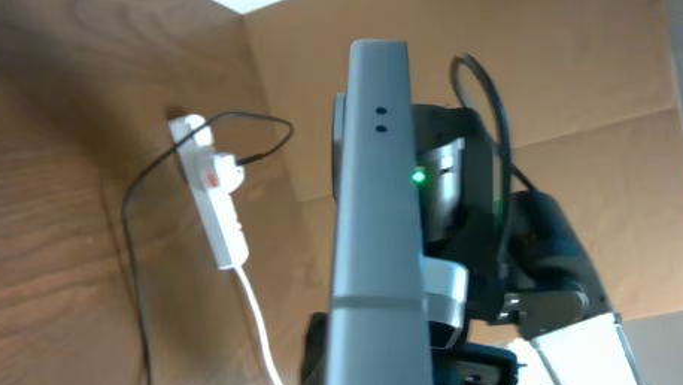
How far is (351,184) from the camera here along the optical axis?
0.293 feet

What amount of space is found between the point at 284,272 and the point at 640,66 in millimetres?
769

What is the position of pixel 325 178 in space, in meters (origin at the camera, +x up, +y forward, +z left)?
(0.030, 1.067, 0.033)

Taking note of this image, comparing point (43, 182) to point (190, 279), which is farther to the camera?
point (190, 279)

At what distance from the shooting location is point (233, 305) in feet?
2.212

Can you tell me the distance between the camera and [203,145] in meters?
0.646

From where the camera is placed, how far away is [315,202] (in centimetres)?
108.4

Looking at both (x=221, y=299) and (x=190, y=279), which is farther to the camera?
(x=221, y=299)

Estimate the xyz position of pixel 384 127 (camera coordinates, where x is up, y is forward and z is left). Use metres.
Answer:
(0.013, 0.101, -0.009)

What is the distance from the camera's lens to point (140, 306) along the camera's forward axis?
487 millimetres

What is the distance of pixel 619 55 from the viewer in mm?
892

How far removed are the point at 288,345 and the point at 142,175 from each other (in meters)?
0.407

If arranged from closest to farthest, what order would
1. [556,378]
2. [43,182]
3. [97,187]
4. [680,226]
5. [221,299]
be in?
1. [556,378]
2. [43,182]
3. [97,187]
4. [221,299]
5. [680,226]

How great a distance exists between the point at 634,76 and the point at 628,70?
16 mm

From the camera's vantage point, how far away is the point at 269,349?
0.746 m

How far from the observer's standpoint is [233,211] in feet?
2.264

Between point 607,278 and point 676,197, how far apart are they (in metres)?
0.208

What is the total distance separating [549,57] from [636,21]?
16.0cm

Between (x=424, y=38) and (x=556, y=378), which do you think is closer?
(x=556, y=378)

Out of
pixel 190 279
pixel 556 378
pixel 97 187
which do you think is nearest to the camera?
pixel 556 378

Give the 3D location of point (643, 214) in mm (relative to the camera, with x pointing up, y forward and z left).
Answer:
(-43, 941, -607)

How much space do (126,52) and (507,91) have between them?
68.8 centimetres

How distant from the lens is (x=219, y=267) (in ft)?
2.175
